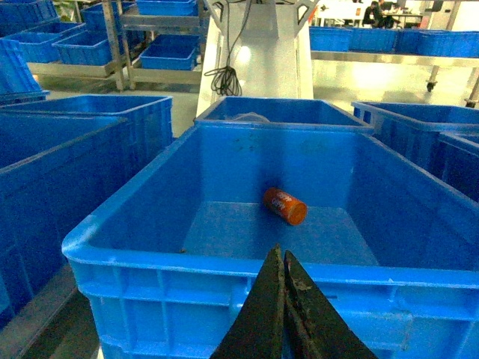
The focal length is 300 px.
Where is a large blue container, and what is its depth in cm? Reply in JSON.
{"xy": [318, 112], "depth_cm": 98.2}
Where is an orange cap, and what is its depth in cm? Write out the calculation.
Position in the image: (287, 206)
Endpoints: (265, 192), (304, 218)
Size in pixels = √((304 − 265)² + (218 − 192)²) = 47 px
Physical size ≈ 8.9 cm
Depth = focal length × physical size / size in pixels = 300 × 8.9 / 47 = 56.8 cm
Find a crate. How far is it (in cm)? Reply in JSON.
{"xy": [409, 127], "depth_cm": 62.2}
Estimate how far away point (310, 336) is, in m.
0.075
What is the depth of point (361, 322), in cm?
17.1
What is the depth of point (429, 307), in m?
0.178
